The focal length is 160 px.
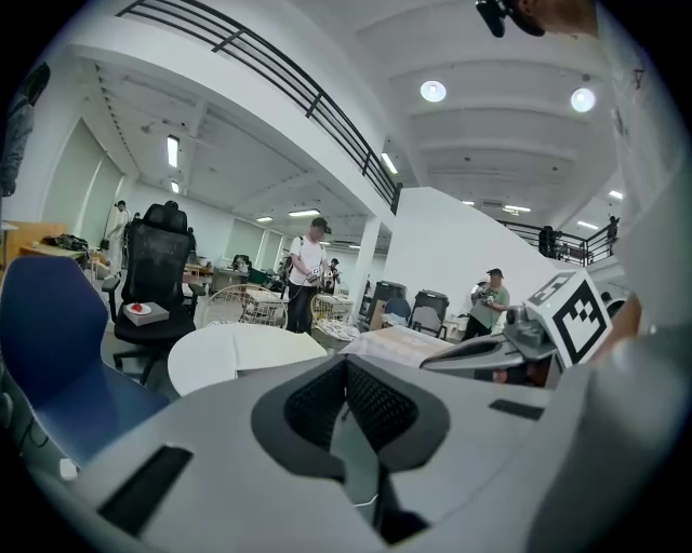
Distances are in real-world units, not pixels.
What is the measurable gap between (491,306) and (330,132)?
3801 mm

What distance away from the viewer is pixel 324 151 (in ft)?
6.167

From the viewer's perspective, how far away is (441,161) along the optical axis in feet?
14.644

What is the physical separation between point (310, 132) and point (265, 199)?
2.825 meters

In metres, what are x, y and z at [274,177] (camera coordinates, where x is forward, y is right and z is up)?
(2.879, -1.470, 2.030)

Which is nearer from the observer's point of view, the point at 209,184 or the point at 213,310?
the point at 213,310

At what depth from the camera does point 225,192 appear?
12.434 feet

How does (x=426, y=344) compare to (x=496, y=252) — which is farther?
(x=496, y=252)

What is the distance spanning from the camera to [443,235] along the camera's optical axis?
3.298 metres

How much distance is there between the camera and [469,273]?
2908mm

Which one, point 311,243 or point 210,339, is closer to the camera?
point 210,339

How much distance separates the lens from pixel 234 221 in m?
4.790

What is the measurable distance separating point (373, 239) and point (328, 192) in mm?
1345

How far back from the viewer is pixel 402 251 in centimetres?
373.1

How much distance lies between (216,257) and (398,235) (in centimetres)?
577.0

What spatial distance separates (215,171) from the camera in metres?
2.671

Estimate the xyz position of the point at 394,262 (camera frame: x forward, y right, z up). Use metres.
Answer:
(3.788, 1.139, 0.329)

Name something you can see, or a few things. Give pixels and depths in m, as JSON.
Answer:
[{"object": "box", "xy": [270, 347], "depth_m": 0.391}]
